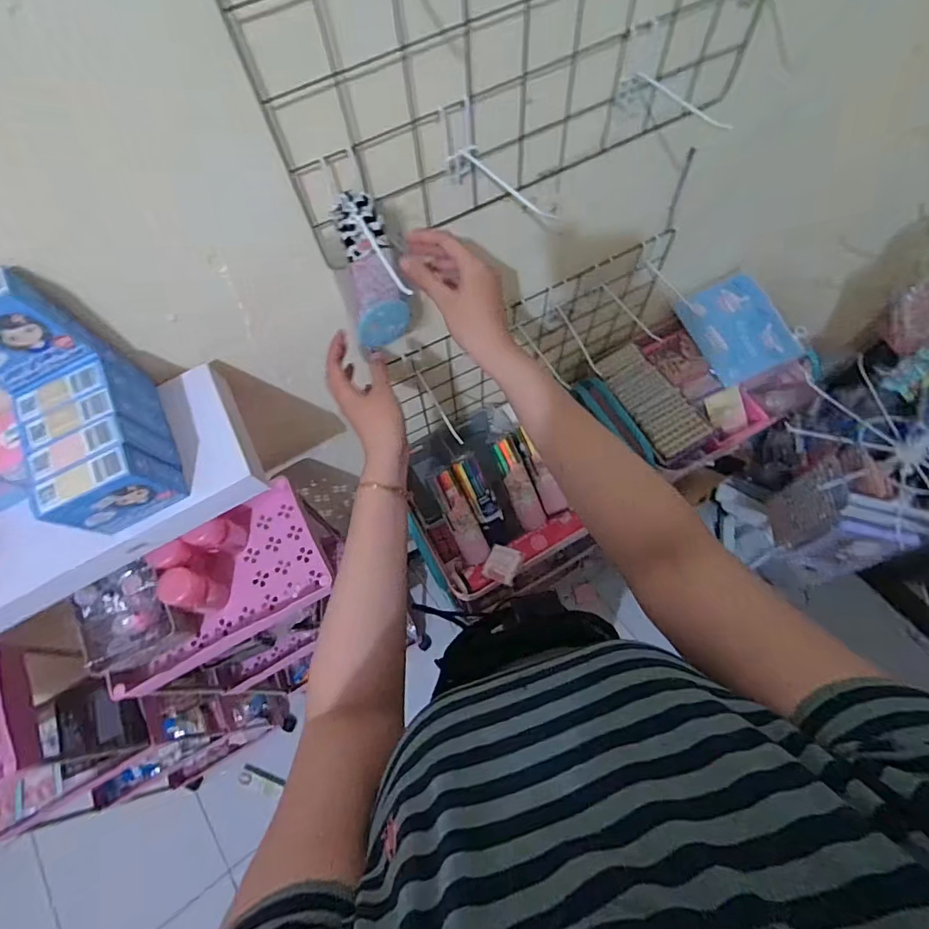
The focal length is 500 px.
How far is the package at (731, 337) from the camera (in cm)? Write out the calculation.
Endpoints: (710, 285), (767, 374)
True size ≈ 19.6 cm
Size in pixels = √((767 - 710)² + (374 - 285)²) = 106 px
Depth = focal length × true size / size in pixels = 500 × 19.6 / 106 = 92.5 cm
